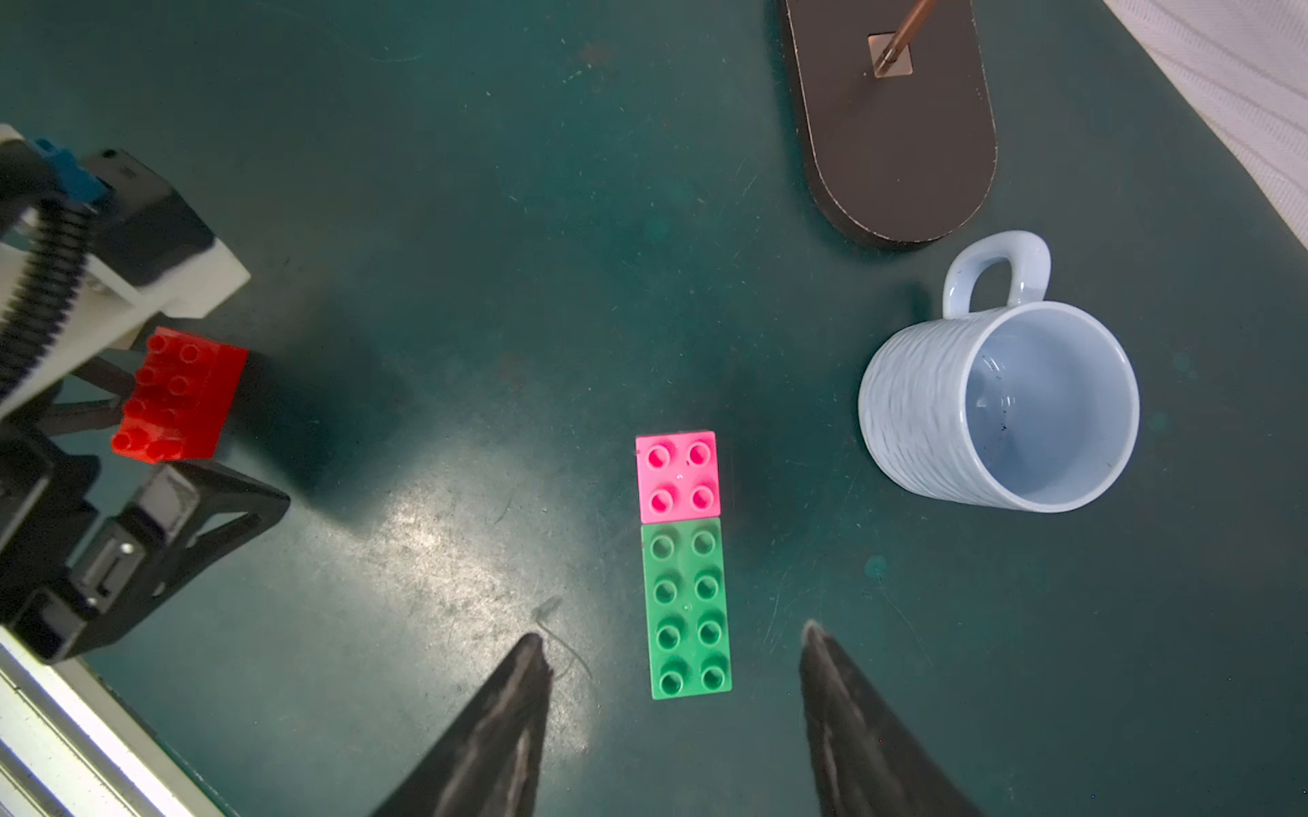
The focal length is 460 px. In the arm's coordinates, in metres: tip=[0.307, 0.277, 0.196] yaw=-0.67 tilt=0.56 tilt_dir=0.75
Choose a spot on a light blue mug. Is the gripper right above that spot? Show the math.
Light blue mug: at (1005, 410)
Spot straight below the gripper: (645, 565)
Gap right in the image: about 0.232 m
Gap up in the image: about 0.063 m
Image right, in the arm's axes = (cos(yaw), sin(yaw)) = (cos(-0.67), sin(-0.67)) = (0.784, -0.621)
Image up, in the arm's axes = (-sin(yaw), cos(yaw)) = (0.621, 0.784)
Move = gap right * image right + gap up * image up = 0.232 * (0.784, -0.621) + 0.063 * (0.621, 0.784) = (0.221, -0.095) m
Goal = tip + move = (0.307, 0.277) + (0.221, -0.095) = (0.528, 0.182) m
Distance to move = sqrt(0.221^2 + (-0.095)^2) = 0.241 m
Lined up (within 0.02 m)? 0.241 >= 0.02, so no
